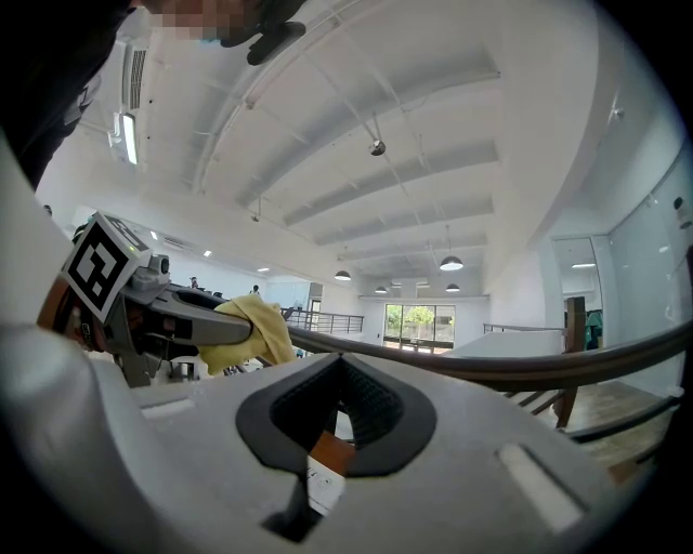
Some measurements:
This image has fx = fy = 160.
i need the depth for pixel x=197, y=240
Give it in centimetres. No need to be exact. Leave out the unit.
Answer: 323
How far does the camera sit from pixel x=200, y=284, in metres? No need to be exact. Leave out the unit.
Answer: 4.22
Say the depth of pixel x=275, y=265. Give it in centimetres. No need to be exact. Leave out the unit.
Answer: 460
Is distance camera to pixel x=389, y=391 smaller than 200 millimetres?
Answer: Yes
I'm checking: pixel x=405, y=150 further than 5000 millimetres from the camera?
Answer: No
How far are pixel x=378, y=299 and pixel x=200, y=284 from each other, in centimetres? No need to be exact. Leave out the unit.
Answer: 619
